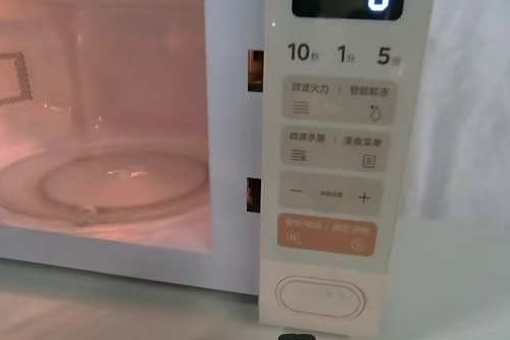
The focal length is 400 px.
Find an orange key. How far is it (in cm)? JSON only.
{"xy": [326, 235], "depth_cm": 23.9}
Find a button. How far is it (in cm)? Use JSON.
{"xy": [322, 298], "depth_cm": 25.8}
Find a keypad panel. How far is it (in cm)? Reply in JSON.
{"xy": [343, 123], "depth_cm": 21.1}
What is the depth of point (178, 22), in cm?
48.8
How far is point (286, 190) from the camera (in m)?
0.233
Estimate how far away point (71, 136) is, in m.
0.532
